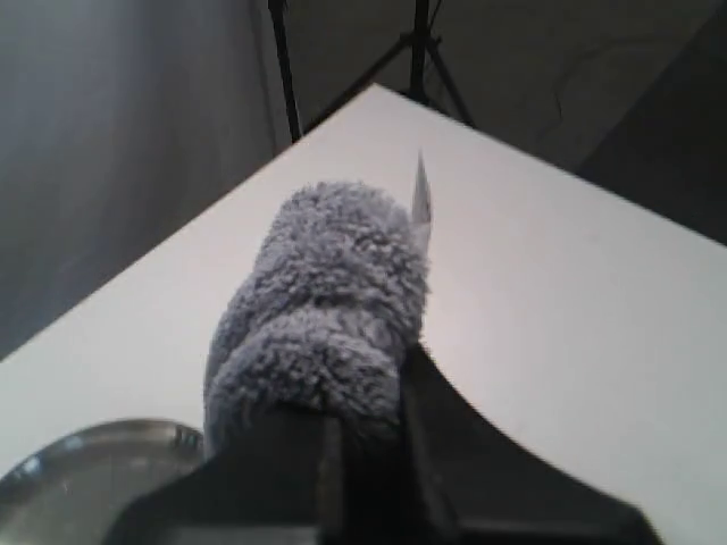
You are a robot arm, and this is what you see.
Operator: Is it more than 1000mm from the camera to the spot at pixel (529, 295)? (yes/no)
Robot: no
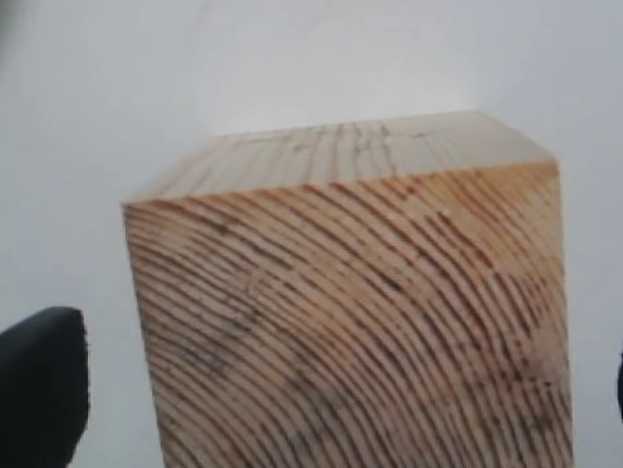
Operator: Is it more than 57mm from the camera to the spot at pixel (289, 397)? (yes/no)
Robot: yes
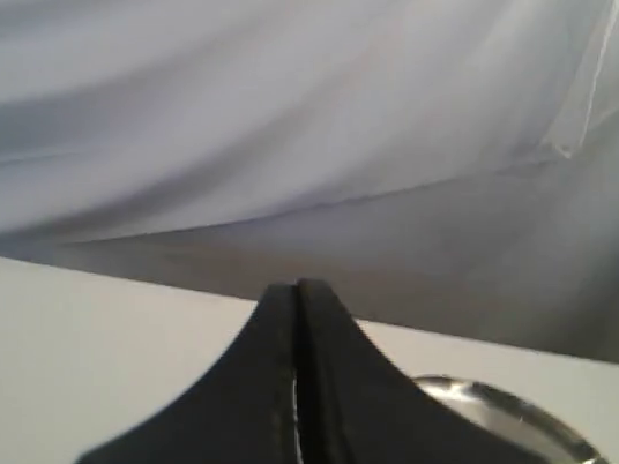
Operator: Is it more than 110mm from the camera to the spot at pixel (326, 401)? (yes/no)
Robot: no
